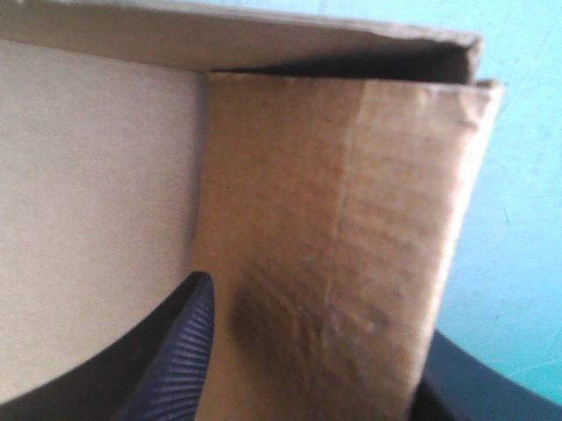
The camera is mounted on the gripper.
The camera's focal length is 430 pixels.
Depth-wise, how much farther is the point at (54,336) than the point at (165,374)?
[1] 9.8 cm
[2] 4.9 cm
Answer:
[1] 9.8 cm
What's the depth of the point at (116,401) in this frame?
[1] 11.9 cm
[2] 22.9 cm
[3] 6.2 cm
Answer:
[3] 6.2 cm
I need to know which is nearer the camera, the point at (250,408) or the point at (448,319).
[1] the point at (448,319)
[2] the point at (250,408)
Answer:
[2] the point at (250,408)
How far is the point at (481,167) from where the picture was taken?
[1] 17.9 cm
[2] 8.9 cm
Answer:
[1] 17.9 cm
